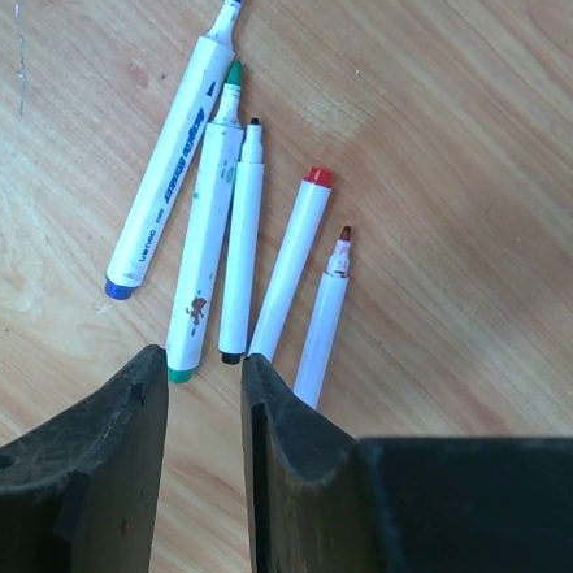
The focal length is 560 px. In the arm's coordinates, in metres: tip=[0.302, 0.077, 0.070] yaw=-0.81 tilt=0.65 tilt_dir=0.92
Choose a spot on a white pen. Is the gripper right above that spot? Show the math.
White pen: pixel (251, 165)
Where the gripper would land: (225, 314)
Error right in the image ~ 0.009 m
Error up in the image ~ 0.051 m
Image right, in the arm's axes = (cos(yaw), sin(yaw)) = (cos(-0.81), sin(-0.81)) = (0.689, -0.724)
Image up, in the arm's axes = (-sin(yaw), cos(yaw)) = (0.724, 0.689)
Move = error right * image right + error up * image up = 0.009 * (0.689, -0.724) + 0.051 * (0.724, 0.689) = (0.043, 0.029) m
Goal = tip + move = (0.302, 0.077) + (0.043, 0.029) = (0.345, 0.106) m
Length of the move = sqrt(0.043**2 + 0.029**2) = 0.052 m
Lined up (within 0.02 m)? 0.052 >= 0.02, so no
